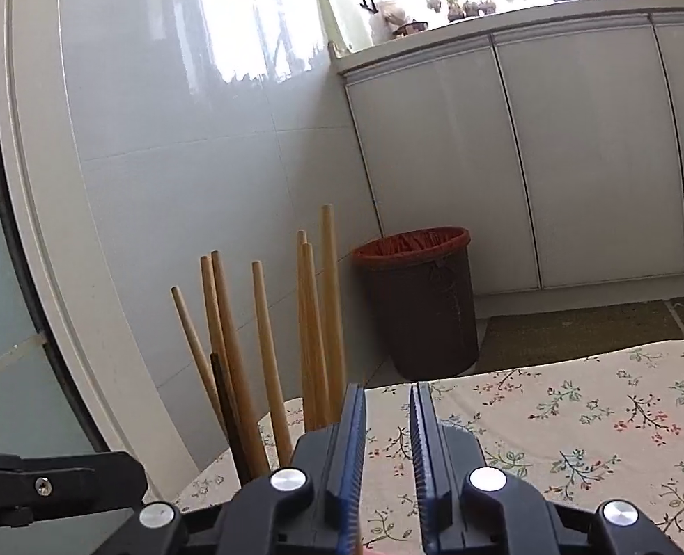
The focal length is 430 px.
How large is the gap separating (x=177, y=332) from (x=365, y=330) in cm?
53.2

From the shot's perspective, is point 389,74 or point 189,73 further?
point 389,74

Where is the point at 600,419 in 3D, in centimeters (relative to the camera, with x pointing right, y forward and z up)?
(19.7, 27.5, -10.9)

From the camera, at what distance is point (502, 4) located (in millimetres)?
1284

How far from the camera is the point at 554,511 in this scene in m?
0.064

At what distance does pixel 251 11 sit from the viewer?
2.426ft

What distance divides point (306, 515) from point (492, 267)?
1052 millimetres

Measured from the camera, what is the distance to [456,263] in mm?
856

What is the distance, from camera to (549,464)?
10.14 inches

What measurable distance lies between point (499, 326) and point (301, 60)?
0.815m

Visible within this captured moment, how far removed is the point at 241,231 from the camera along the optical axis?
0.689 metres

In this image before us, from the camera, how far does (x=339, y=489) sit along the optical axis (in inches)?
3.00

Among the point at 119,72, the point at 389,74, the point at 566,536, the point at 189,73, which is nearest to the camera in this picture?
the point at 566,536

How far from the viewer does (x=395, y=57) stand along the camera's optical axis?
96.8cm

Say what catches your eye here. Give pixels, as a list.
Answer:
- chopsticks (320, 334)

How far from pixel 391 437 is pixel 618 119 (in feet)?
2.885

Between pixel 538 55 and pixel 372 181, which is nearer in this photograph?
pixel 538 55

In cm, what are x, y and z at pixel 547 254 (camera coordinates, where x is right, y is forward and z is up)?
(50.3, 97.1, 5.9)
